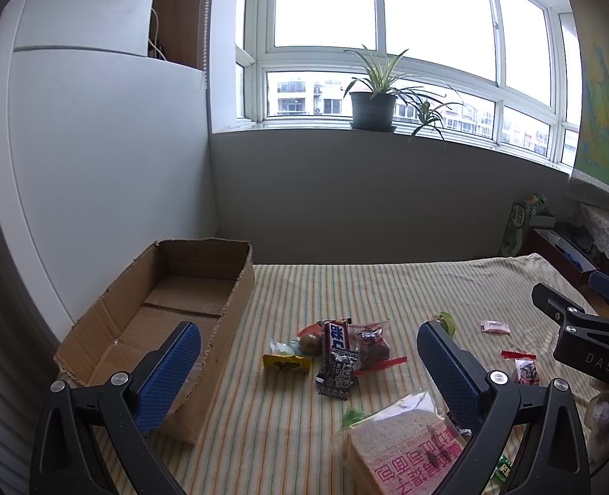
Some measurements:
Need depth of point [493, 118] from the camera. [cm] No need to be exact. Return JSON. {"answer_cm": 125}
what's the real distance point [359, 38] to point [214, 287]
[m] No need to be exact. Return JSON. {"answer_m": 1.51}
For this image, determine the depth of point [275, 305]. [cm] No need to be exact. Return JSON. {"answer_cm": 33}
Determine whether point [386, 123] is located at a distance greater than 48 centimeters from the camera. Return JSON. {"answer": true}
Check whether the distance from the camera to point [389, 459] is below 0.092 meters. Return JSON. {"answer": false}
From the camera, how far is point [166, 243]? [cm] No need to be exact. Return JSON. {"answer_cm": 36}
